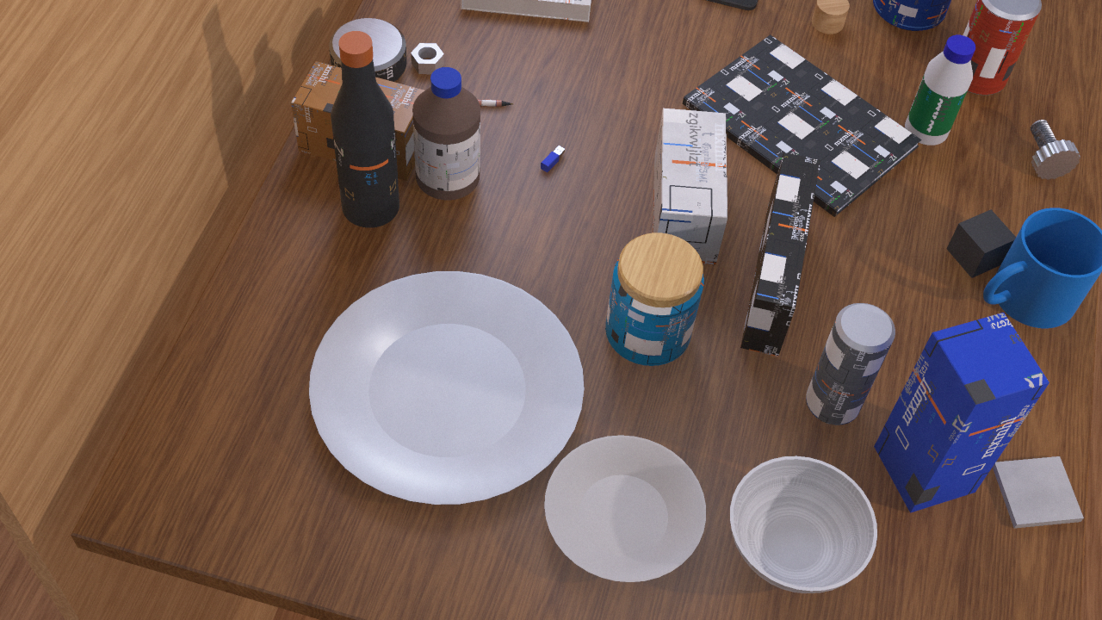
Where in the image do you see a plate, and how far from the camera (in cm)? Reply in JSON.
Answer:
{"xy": [446, 387], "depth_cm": 126.4}

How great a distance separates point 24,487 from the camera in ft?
3.737

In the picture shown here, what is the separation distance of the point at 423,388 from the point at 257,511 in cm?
19.1

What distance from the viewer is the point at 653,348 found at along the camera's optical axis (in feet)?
4.142

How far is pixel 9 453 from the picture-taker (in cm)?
109.8

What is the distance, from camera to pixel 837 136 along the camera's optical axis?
146.7 cm

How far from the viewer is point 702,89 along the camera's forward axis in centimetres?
149.8

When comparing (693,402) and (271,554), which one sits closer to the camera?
(271,554)

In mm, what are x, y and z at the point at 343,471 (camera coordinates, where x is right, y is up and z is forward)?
(-189, -147, 1212)

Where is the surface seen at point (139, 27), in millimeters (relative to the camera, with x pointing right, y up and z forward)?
(-349, 239, 1128)

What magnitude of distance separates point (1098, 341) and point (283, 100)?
5.290ft

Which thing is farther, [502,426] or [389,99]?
[389,99]

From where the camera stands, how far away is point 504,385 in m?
1.269

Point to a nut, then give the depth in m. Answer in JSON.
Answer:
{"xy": [424, 53], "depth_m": 1.513}

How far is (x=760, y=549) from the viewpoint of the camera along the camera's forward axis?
1.183 meters

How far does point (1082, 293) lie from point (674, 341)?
408 millimetres

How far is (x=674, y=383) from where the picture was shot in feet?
4.214

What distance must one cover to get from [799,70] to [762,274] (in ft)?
1.204

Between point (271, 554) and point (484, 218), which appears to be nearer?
point (271, 554)
